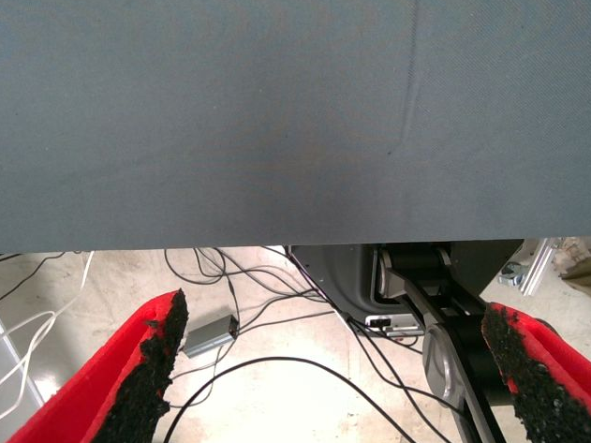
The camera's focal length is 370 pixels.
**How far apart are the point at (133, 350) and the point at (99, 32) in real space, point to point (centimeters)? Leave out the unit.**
18.8

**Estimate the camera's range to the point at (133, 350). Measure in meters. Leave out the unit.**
0.076

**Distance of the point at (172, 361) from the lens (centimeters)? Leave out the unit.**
8.6

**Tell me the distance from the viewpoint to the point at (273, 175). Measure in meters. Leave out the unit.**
0.233

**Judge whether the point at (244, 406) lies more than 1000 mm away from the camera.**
yes

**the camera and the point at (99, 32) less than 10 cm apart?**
no

